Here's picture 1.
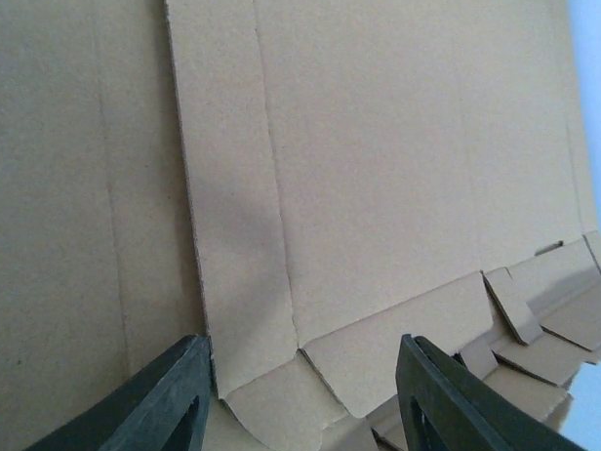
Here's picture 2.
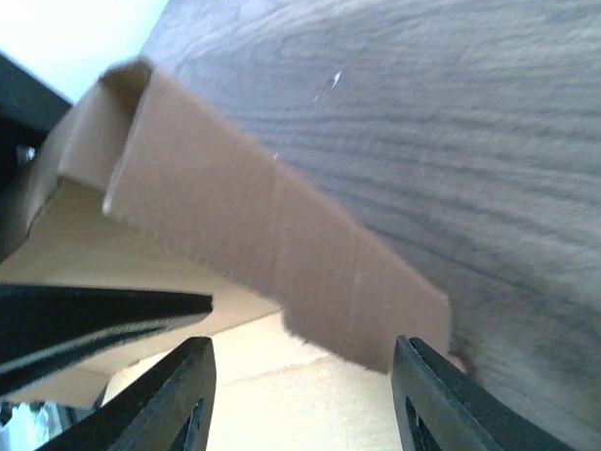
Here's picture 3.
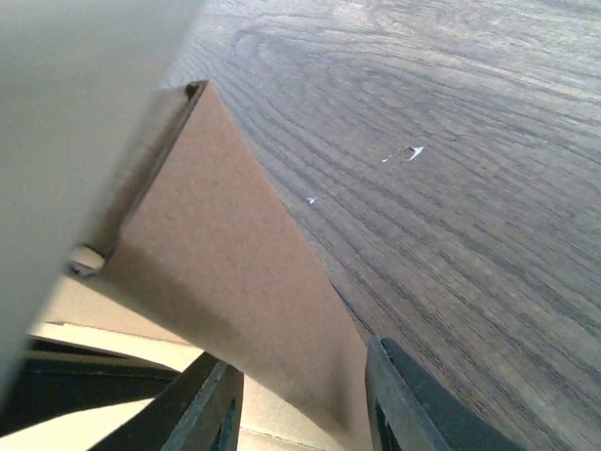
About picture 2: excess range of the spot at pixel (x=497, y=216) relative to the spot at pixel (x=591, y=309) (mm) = 29
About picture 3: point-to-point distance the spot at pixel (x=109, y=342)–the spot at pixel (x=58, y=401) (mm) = 151
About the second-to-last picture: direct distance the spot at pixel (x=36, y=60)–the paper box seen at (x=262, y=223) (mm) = 688
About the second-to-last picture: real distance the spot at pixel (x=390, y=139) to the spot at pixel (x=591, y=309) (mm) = 116
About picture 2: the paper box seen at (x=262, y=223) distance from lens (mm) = 84
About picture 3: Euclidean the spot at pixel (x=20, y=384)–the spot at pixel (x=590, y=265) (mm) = 179
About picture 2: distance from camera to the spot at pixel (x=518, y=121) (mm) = 156
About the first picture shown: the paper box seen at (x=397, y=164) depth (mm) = 183
